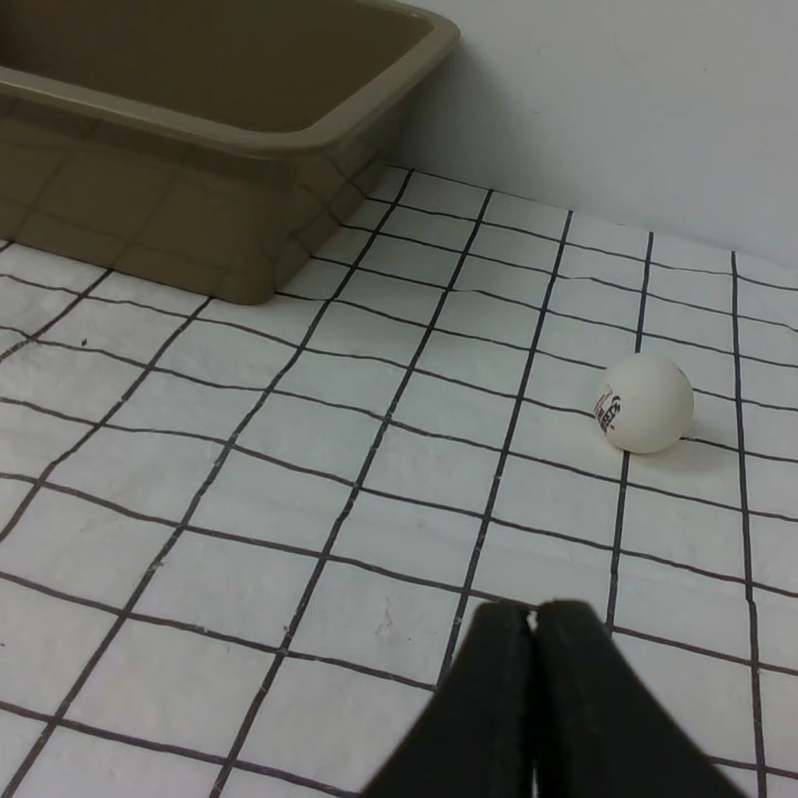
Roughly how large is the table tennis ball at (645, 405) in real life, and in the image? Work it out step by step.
Real span ≈ 3.9 cm
Edges: (633, 452), (658, 357)
Span in the image = √((658 - 633)² + (452 - 357)²) = 98 px
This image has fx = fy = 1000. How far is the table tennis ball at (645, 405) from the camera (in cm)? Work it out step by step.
Depth = focal length × real span / span in the image = 1000 × 3.9 / 98 = 39.8 cm
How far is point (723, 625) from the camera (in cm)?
33.5
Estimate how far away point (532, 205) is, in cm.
58.5
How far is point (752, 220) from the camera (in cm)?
56.6
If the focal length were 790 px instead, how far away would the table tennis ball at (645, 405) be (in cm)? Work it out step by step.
Depth = focal length × real span / span in the image = 790 × 3.9 / 98 = 31.4 cm
